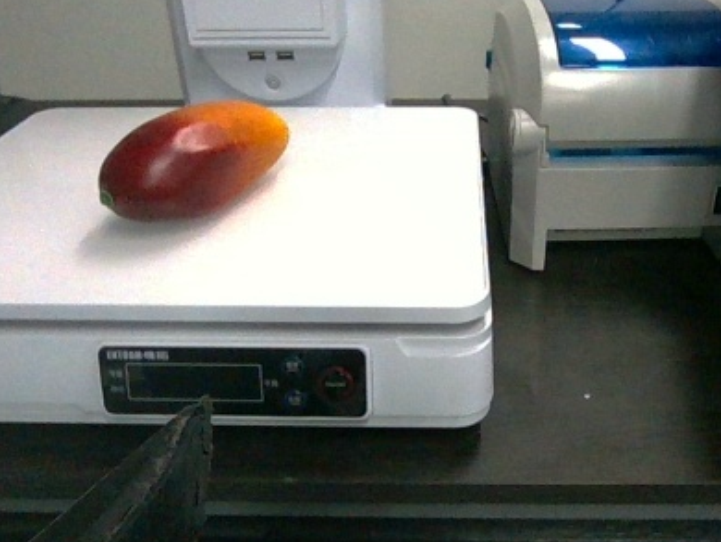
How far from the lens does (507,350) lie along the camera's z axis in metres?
0.46

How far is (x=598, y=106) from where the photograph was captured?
1.534ft

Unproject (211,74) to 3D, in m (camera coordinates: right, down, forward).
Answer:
(-0.129, -0.172, 0.670)

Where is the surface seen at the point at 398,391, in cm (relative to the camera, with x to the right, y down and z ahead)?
(2.0, 6.0, 37.4)

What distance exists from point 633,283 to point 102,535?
1.580ft

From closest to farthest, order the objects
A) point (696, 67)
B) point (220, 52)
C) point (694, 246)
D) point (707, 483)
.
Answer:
point (707, 483) → point (696, 67) → point (694, 246) → point (220, 52)

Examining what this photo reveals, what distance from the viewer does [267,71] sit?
2.142ft

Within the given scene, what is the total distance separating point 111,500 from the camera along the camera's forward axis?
83 millimetres

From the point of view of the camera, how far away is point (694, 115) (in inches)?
18.47

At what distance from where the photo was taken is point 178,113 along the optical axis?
428 mm

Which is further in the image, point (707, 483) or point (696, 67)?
point (696, 67)

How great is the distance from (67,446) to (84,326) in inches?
2.78

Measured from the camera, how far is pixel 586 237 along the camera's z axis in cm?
52.7

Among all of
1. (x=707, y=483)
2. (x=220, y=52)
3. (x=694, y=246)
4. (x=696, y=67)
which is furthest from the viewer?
(x=220, y=52)

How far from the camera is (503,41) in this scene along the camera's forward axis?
1.825 feet

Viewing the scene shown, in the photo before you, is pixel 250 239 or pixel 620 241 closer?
pixel 250 239

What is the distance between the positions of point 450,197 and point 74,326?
0.22 m

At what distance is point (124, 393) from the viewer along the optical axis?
0.38 m

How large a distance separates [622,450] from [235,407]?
0.652 feet

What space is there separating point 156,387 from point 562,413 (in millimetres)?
214

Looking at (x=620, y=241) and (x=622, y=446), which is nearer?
(x=622, y=446)

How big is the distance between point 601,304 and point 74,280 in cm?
32.1

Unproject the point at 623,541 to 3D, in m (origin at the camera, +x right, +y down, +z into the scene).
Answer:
(0.135, 0.139, 0.375)
